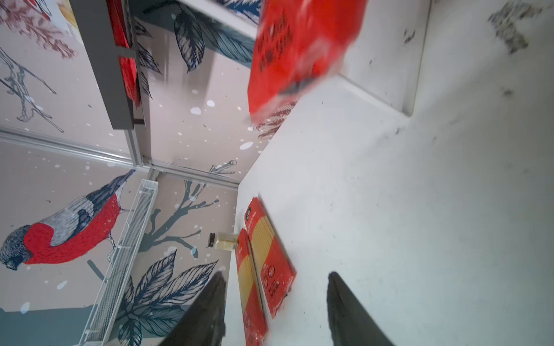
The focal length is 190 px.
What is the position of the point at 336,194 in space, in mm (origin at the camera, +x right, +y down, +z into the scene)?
(91, 34, 295)

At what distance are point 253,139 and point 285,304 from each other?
0.486 metres

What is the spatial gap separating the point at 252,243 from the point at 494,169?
1.504ft

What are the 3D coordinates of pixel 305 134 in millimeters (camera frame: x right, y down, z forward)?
(64, -72, 423)

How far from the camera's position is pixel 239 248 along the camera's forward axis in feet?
1.901

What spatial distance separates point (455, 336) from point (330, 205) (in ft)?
0.581

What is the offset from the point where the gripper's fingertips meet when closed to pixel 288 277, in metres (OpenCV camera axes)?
(0.023, 0.126, 0.245)

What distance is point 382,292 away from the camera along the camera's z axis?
201 mm

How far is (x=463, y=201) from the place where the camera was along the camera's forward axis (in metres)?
0.157

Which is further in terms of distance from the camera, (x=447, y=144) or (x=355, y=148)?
(x=355, y=148)

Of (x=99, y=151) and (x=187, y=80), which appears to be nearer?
(x=187, y=80)

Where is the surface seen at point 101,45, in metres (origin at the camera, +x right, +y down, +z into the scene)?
(-0.245, -0.163, 0.271)

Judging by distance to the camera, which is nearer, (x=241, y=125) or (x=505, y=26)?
(x=505, y=26)

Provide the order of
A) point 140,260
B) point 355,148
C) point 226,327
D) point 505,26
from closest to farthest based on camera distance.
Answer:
point 505,26 → point 355,148 → point 226,327 → point 140,260

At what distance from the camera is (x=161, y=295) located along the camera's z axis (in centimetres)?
67.0

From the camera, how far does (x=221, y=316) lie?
3.47 inches

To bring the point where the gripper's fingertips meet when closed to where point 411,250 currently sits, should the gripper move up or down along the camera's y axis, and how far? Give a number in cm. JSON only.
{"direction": "down", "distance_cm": 2.1}

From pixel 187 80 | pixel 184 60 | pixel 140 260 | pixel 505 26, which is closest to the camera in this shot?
pixel 505 26

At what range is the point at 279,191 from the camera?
0.484 m

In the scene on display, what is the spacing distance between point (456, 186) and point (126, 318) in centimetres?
87.9

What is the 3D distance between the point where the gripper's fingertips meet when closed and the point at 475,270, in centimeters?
15.7

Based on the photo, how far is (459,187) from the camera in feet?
0.532

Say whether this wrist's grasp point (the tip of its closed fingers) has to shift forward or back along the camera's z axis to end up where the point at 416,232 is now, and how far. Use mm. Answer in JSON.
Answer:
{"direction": "forward", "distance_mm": 90}

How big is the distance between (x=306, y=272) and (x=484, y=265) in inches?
8.85

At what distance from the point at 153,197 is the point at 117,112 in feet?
1.374

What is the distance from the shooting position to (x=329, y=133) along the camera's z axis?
344 mm

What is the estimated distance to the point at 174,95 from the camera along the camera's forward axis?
551 millimetres
